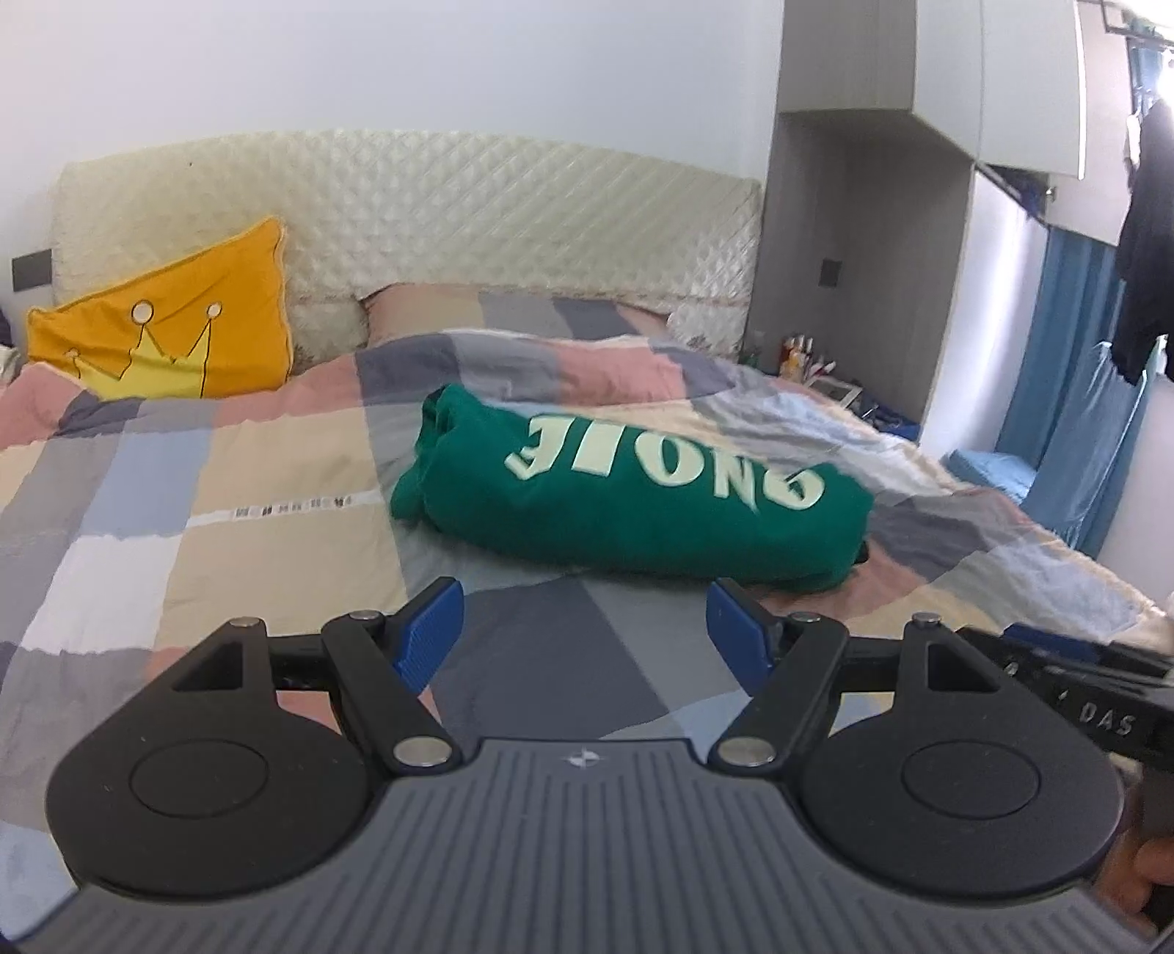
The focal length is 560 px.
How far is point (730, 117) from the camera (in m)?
1.33
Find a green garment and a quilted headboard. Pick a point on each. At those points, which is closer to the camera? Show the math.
Green garment: pixel (632, 499), depth ≈ 50.9 cm
Quilted headboard: pixel (514, 213), depth ≈ 117.5 cm
Comparison: 50.9 < 117.5
Answer: green garment
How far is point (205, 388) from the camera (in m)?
0.82
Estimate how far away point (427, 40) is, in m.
0.97
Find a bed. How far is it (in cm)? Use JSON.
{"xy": [184, 528], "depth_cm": 52.0}
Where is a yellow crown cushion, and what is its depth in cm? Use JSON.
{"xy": [169, 323], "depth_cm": 81.7}
